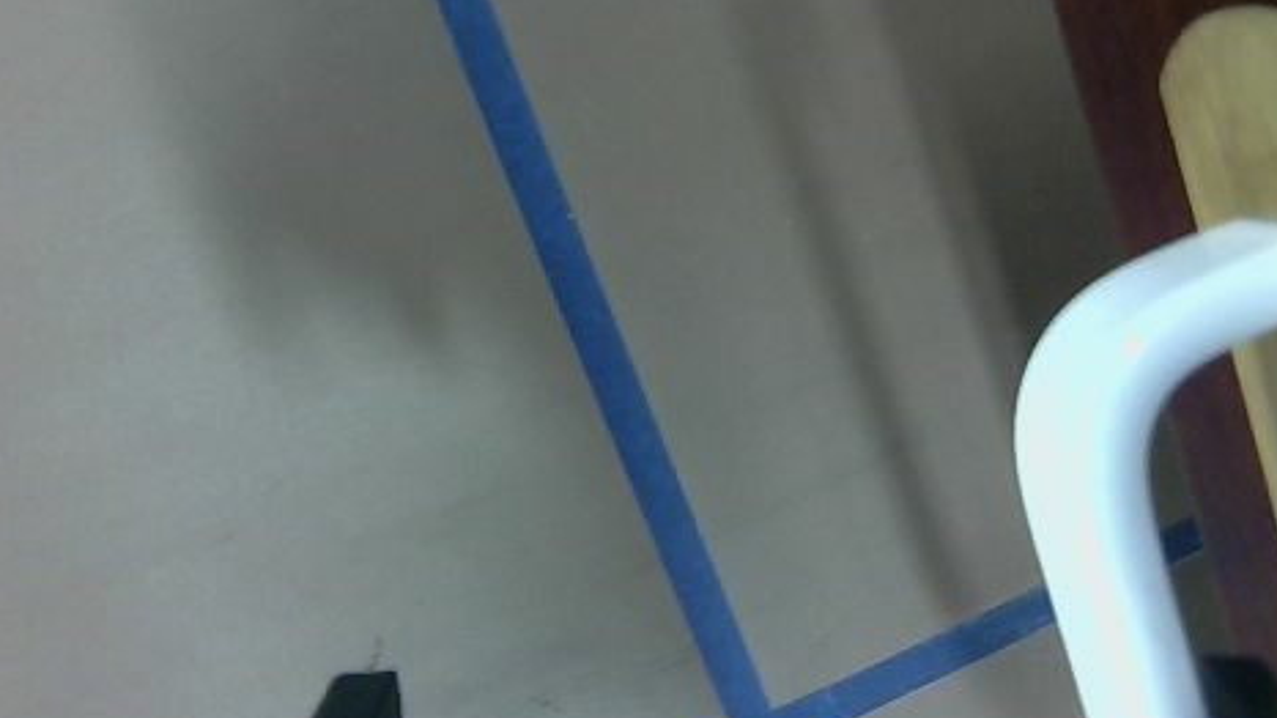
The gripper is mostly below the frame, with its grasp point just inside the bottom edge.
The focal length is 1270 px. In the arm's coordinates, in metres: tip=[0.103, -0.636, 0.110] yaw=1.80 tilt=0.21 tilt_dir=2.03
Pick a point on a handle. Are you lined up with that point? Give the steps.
Handle: pixel (1105, 368)
Spot straight below the gripper: (636, 473)
Gap right in the image ≈ 0.026 m
Gap up in the image ≈ 0.045 m
Image right, in the arm's axes = (cos(yaw), sin(yaw)) = (cos(1.80), sin(1.80)) = (-0.227, 0.974)
Image up, in the arm's axes = (-sin(yaw), cos(yaw)) = (-0.974, -0.227)
Move = gap right * image right + gap up * image up = 0.026 * (-0.227, 0.974) + 0.045 * (-0.974, -0.227) = (-0.050, 0.015) m
New position = tip + move = (0.103, -0.636) + (-0.050, 0.015) = (0.053, -0.621) m
Distance to move = sqrt((-0.050)^2 + 0.015^2) = 0.052 m
Lined up (within 0.02 m)? 0.052 >= 0.02, so no
